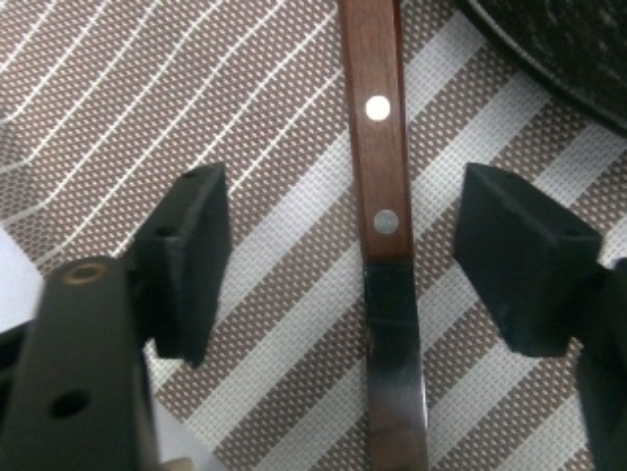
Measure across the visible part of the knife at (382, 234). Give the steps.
Actual size ≈ 1.2 cm
Edge pixels: (361, 236), (410, 233)
Size in the image = √((410 - 361)² + (236 - 233)²) = 49 px
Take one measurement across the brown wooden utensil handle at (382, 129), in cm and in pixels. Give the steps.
Actual size ≈ 1.3 cm
Edge pixels: (351, 132), (404, 128)
Size in the image = √((404 - 351)² + (132 - 128)²) = 53 px
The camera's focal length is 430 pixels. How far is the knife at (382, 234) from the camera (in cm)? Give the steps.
Depth = focal length · actual size / size in the image = 430 · 1.2 / 49 = 10.5 cm
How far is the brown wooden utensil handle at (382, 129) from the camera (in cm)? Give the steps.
Depth = focal length · actual size / size in the image = 430 · 1.3 / 53 = 10.5 cm
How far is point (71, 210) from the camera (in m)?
0.121
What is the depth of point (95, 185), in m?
0.120
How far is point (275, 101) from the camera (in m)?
0.115
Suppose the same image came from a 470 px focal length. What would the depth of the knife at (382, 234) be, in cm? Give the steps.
Depth = focal length · actual size / size in the image = 470 · 1.2 / 49 = 11.5 cm
